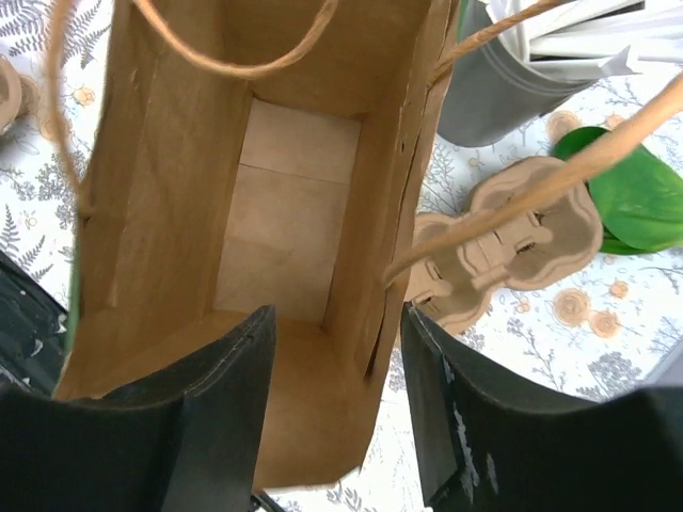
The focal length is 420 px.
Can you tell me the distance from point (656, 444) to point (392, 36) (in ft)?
0.86

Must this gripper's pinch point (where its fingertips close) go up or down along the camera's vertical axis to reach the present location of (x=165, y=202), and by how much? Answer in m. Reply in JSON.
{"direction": "up", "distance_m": 0.050}

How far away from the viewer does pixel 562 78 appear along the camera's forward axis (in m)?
0.26

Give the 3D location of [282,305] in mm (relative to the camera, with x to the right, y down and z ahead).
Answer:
(-57, 43, 402)

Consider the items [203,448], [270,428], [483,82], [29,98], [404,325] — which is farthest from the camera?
[29,98]

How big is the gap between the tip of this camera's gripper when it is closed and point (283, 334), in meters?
0.20

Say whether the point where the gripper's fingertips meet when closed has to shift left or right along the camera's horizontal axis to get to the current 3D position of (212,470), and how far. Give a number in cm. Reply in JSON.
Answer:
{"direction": "left", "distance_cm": 2.3}

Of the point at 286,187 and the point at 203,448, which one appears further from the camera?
the point at 286,187

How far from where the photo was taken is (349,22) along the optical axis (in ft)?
0.82

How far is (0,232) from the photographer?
0.38 metres

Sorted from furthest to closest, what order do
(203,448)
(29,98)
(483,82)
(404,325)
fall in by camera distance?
(29,98) → (483,82) → (404,325) → (203,448)

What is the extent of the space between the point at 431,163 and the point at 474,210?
0.08 meters

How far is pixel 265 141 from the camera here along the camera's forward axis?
15.77 inches

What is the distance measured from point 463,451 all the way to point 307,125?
373 mm

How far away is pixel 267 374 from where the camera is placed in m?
0.13

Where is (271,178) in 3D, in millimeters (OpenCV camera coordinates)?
(-67, -79, 402)

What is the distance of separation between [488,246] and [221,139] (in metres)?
0.23

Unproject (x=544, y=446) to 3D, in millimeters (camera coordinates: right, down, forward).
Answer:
(24, 22, 49)

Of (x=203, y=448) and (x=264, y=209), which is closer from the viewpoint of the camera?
(x=203, y=448)

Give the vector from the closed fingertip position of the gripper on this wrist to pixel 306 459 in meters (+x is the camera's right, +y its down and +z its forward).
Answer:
(-0.013, 0.061, 0.018)

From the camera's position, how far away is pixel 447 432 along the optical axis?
84 millimetres

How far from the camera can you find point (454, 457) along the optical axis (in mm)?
80

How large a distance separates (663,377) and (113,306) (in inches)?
20.40

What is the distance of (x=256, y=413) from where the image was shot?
116mm

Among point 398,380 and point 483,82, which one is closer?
point 483,82

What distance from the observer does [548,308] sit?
42.5 cm

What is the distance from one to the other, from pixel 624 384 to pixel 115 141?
19.73 inches
